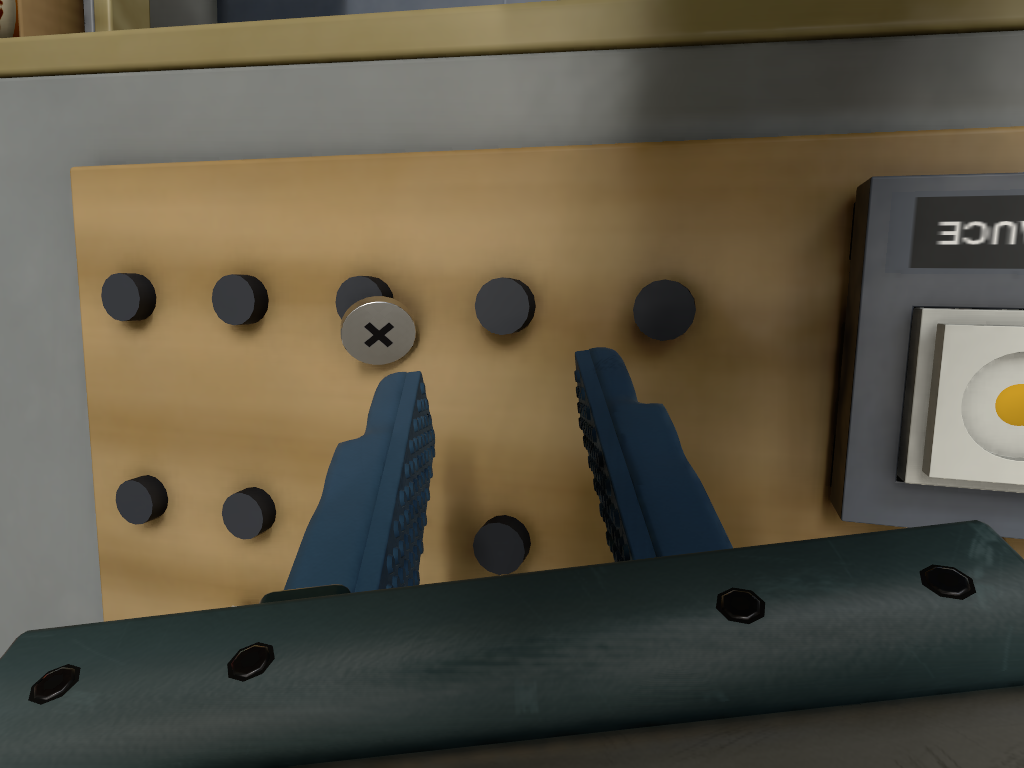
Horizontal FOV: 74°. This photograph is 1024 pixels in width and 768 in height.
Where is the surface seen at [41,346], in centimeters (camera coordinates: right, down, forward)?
(-20.5, -1.6, 29.5)

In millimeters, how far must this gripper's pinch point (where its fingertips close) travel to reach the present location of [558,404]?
60

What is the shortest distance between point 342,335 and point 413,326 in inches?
0.91

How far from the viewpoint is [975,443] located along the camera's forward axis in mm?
160

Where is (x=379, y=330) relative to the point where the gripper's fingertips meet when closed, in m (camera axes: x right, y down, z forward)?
(-0.041, -0.021, 0.058)

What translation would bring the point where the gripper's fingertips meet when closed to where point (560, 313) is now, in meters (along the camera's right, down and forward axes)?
(0.018, -0.026, 0.053)

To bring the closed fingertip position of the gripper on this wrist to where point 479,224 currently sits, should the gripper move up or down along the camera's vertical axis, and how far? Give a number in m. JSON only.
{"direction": "up", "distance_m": 0.055}

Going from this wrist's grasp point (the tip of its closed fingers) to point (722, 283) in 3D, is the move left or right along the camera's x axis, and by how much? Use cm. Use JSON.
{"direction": "right", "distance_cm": 6.5}

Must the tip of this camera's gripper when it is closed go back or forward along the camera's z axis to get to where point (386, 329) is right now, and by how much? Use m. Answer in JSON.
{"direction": "forward", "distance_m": 0.059}

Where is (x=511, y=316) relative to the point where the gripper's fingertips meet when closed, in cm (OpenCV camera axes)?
(0.2, -2.4, 4.9)

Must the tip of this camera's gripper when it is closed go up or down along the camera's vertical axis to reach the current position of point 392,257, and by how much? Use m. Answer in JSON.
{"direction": "up", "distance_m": 0.046}

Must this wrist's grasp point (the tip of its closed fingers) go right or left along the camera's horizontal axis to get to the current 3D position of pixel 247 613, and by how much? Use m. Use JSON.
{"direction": "left", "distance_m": 0.028}

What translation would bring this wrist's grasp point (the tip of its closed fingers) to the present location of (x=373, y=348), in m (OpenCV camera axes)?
(-0.044, -0.015, 0.062)

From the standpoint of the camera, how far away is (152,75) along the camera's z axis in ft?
0.857

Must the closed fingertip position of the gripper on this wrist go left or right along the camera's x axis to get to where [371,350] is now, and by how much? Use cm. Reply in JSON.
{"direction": "left", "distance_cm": 4.5}

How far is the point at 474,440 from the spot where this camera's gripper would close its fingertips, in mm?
70

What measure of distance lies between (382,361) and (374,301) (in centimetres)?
2.3

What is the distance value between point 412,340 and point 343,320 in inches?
0.93

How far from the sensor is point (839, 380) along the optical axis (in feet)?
0.644

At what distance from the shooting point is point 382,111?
237mm
